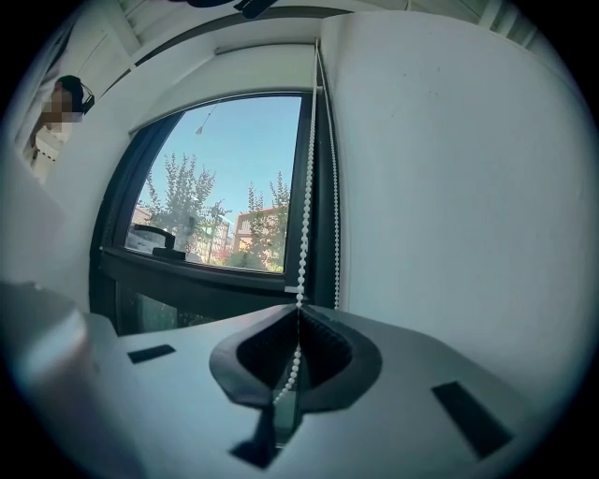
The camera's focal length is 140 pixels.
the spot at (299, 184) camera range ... 26.8 centimetres
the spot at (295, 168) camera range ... 27.8 centimetres
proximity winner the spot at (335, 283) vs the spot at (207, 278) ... The spot at (335, 283)
